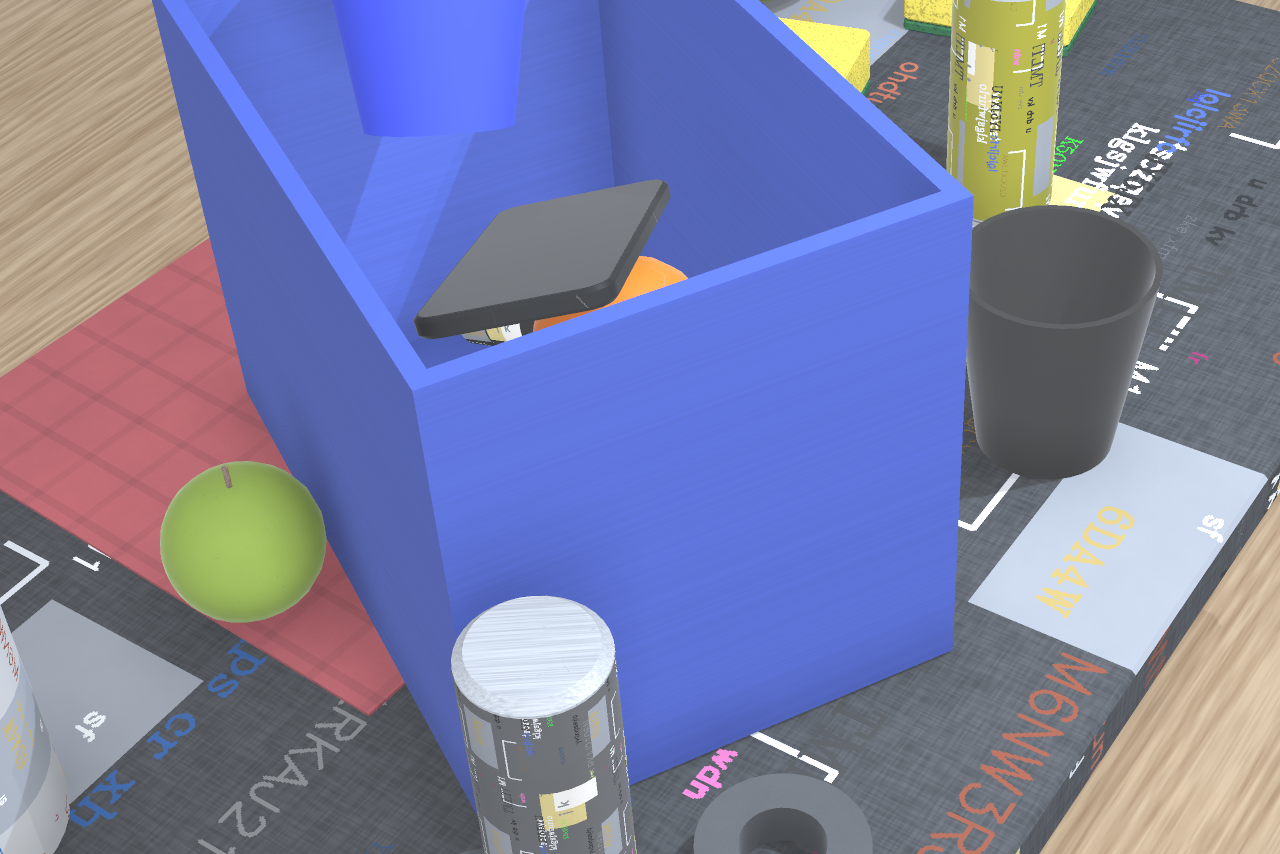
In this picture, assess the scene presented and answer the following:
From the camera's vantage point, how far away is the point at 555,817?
27.41 inches

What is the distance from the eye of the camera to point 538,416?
67.3cm

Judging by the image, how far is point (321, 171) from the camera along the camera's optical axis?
0.935 m

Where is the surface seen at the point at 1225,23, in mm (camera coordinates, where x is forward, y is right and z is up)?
(1192, 329, 227)

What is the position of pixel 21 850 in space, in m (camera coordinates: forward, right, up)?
(0.773, -0.226, -0.155)

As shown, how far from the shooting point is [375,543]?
0.803 metres

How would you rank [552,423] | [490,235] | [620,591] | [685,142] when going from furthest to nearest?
[685,142], [490,235], [620,591], [552,423]

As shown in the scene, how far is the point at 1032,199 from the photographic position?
1050 millimetres

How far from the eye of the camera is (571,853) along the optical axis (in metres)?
0.710

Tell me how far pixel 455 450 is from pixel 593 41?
0.347 meters

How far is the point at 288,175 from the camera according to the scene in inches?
29.03

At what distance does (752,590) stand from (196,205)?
1.633 meters

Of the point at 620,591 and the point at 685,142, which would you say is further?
the point at 685,142

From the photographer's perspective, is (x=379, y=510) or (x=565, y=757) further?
(x=379, y=510)

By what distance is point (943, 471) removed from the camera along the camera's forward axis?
77.8 centimetres

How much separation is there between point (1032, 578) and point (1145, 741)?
2.706 ft

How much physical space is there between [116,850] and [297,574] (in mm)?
130
